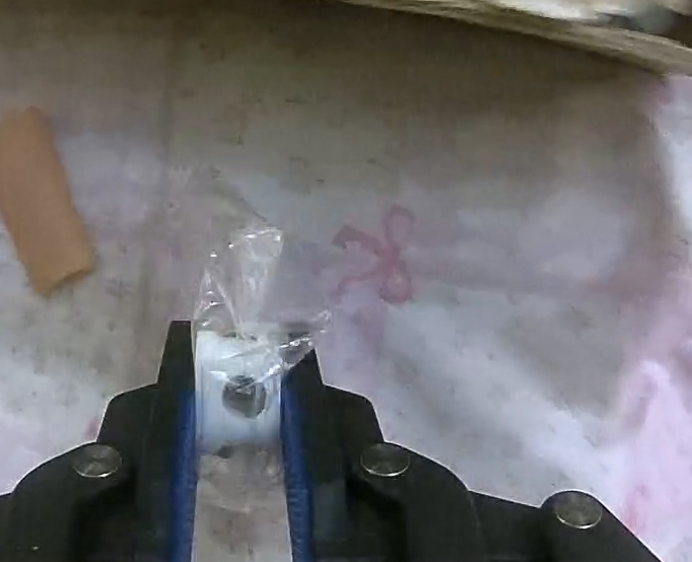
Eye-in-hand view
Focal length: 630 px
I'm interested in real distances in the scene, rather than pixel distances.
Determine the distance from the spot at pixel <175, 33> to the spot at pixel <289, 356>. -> 101 mm.
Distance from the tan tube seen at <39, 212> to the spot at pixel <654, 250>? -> 159 mm.
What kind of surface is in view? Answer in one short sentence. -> It is a stained, whitish surface with pink patches.
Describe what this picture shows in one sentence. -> A black gripper holds a small white item with clear plastic wrapping over a stained white and pink surface, with a tan tube-like object on the left and a wooden edge at the top.
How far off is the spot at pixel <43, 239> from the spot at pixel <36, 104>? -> 44 mm.
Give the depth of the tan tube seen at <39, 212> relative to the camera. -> 153 mm.
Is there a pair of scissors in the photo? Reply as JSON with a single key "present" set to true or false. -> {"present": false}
